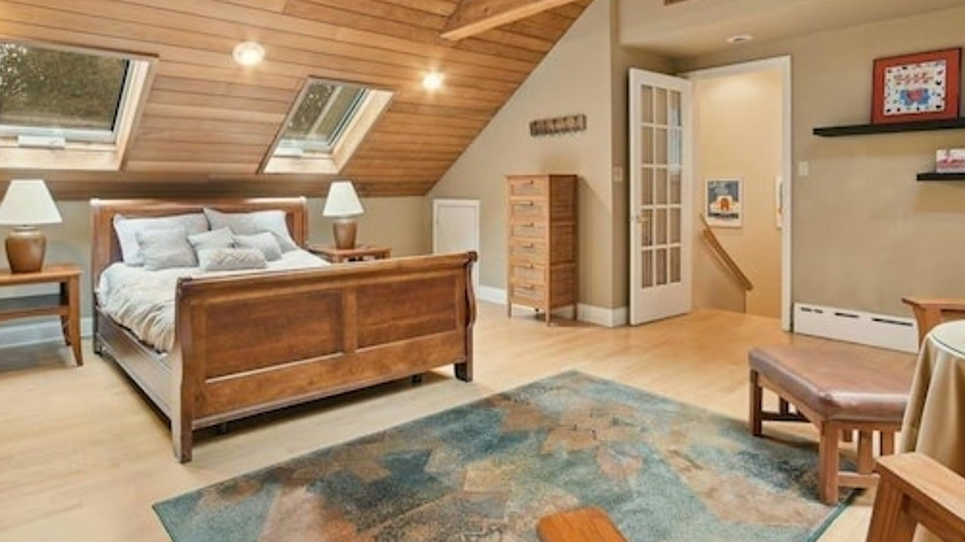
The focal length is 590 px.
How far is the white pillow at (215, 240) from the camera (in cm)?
443.8
